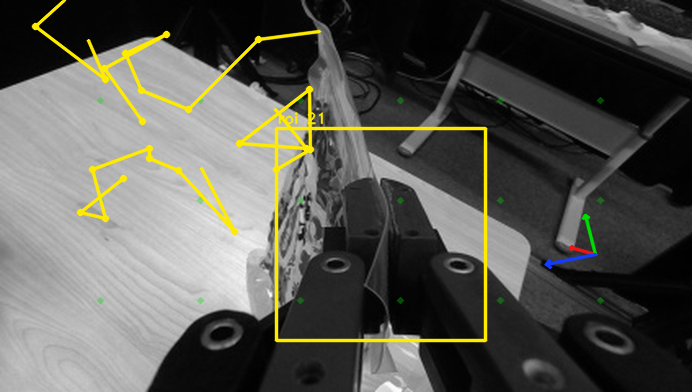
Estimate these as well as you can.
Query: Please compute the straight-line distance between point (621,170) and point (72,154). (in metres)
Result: 2.186 m
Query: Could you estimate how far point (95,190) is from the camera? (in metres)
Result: 0.452 m
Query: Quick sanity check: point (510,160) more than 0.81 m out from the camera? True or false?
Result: true
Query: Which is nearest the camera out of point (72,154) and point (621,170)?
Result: point (72,154)
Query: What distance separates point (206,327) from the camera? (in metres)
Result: 0.058 m
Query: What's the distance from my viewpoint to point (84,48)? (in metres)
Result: 1.130 m
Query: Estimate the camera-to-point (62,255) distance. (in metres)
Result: 0.392 m
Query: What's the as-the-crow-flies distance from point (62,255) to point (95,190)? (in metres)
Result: 0.095 m
